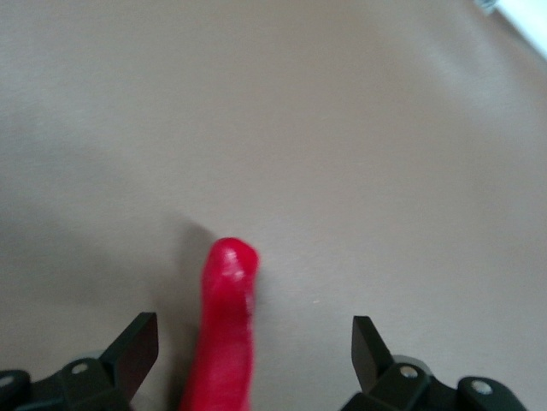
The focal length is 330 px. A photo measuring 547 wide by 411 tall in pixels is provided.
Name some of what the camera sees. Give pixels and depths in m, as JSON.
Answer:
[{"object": "chili pepper", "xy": [225, 338], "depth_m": 0.165}]

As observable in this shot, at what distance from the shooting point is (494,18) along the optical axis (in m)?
0.286

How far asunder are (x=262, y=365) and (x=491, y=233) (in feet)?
0.703

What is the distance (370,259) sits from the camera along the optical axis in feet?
0.770

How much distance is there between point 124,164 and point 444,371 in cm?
26.9

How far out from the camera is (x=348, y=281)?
228 millimetres

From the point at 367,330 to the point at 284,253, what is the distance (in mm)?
89

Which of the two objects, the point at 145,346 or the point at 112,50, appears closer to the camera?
the point at 145,346

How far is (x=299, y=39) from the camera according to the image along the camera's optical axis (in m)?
0.225

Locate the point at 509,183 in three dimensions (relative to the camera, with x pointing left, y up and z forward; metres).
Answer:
(-0.202, 0.022, 0.283)

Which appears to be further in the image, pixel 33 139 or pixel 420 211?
pixel 420 211

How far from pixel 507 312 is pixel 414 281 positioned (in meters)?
0.100

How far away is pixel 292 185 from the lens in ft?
0.715

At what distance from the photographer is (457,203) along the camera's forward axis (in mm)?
263

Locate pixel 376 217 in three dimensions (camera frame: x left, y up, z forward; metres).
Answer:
(-0.072, -0.006, 0.238)

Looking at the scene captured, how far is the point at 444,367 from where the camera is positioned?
0.252 metres

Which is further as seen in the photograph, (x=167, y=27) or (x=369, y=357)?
(x=167, y=27)

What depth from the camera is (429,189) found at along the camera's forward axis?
254 millimetres
